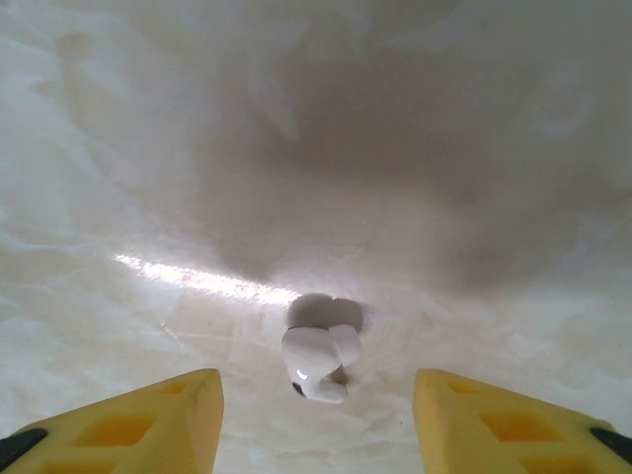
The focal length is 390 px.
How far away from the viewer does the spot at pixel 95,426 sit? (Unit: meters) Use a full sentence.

From the viewpoint of this photo, the spot at pixel 95,426 is 0.067 m away.

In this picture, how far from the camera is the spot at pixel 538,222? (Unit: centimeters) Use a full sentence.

From the viewpoint of this photo, the spot at pixel 538,222 is 9.8 cm away.

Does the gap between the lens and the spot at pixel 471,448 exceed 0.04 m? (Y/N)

Y.

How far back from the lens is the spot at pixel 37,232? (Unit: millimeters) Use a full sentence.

Measured from the camera, the spot at pixel 37,232 is 110 mm away.

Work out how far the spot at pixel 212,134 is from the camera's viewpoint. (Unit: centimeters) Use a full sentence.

The spot at pixel 212,134 sits 9.4 cm from the camera.

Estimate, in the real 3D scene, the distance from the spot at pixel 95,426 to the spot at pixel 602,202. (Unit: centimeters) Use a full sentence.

A straight line from the spot at pixel 95,426 to the spot at pixel 602,202 would be 12.1 cm long.

